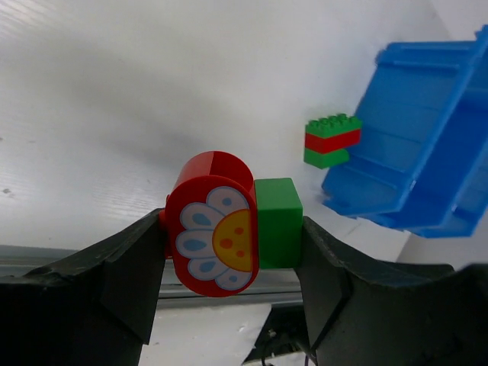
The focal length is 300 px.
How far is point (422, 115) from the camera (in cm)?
32.3
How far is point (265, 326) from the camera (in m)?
0.455
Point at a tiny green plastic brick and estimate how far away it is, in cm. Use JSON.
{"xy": [280, 210], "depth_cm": 12.5}
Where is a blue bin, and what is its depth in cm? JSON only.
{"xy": [414, 175], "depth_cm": 31.3}
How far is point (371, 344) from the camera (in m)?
0.064
